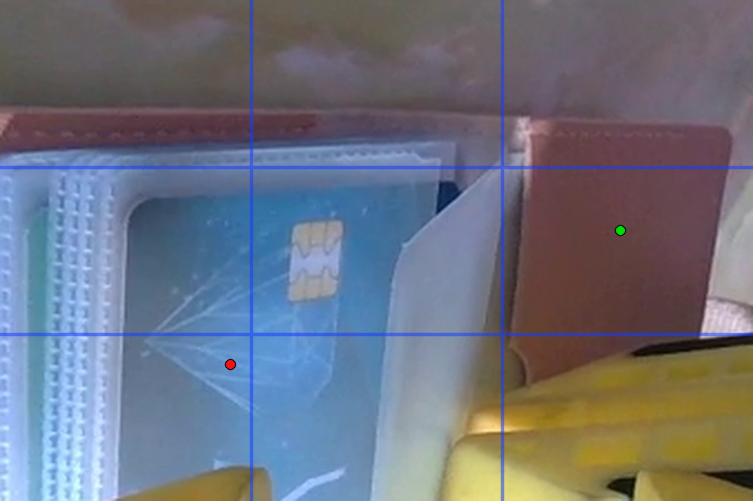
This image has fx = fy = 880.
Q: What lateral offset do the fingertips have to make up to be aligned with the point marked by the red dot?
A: 2.9 cm left
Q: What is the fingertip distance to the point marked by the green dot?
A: 8.5 cm
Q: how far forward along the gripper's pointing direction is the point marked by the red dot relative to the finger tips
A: 1.9 cm
